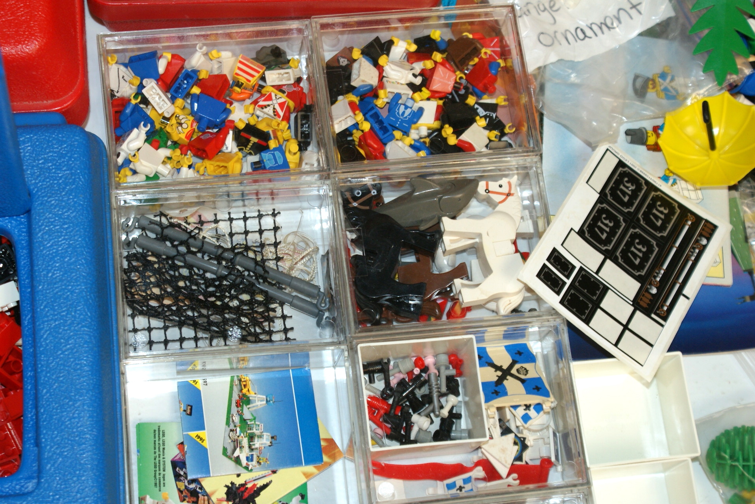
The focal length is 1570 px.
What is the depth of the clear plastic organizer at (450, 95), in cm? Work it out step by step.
Endpoints: (317, 87), (531, 87)
Actual span ≈ 11.6 cm
Apparent span = 531 - 317 = 214 px
Distance = focal length × actual span / apparent span = 1570 × 11.6 / 214 = 85.1 cm
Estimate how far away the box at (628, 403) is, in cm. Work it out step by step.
Endpoints: (579, 416), (690, 405)
Actual span ≈ 5.8 cm
Apparent span = √((690 - 579)² + (416 - 405)²) = 112 px
Distance = focal length × actual span / apparent span = 1570 × 5.8 / 112 = 81.3 cm
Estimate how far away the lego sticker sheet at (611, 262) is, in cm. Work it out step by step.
Endpoints: (676, 192), (583, 333)
Actual span ≈ 8.9 cm
Apparent span = √((676 - 583)² + (333 - 192)²) = 169 px
Distance = focal length × actual span / apparent span = 1570 × 8.9 / 169 = 82.7 cm
